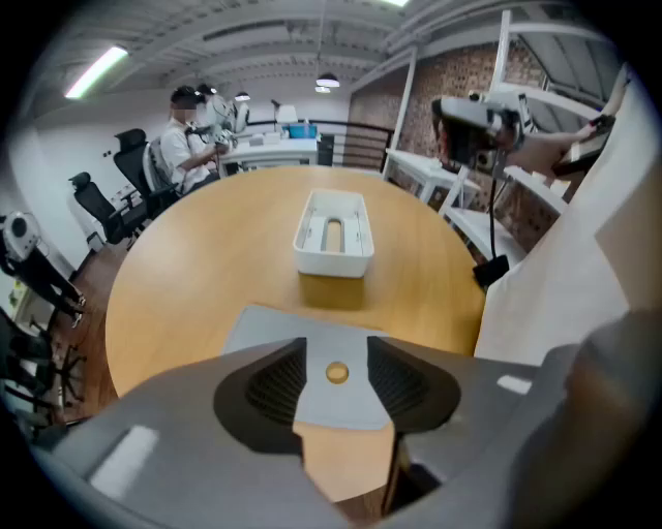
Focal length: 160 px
Q: Where in the image can you see any box?
A: (333, 236)
Q: Point (269, 361) closer than 0.09 meters to the lens?
A: Yes.
Q: How far back from the lens is point (339, 198)? No need to be exact.
A: ~0.38 meters.
